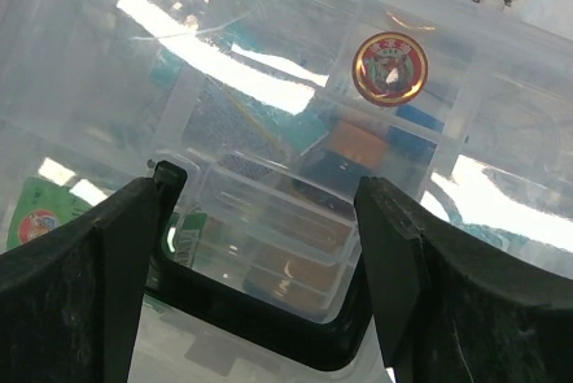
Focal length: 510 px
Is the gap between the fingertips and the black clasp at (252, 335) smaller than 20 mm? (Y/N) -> N.
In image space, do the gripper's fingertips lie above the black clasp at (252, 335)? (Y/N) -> Y.
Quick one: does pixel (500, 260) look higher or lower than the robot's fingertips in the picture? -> Lower.
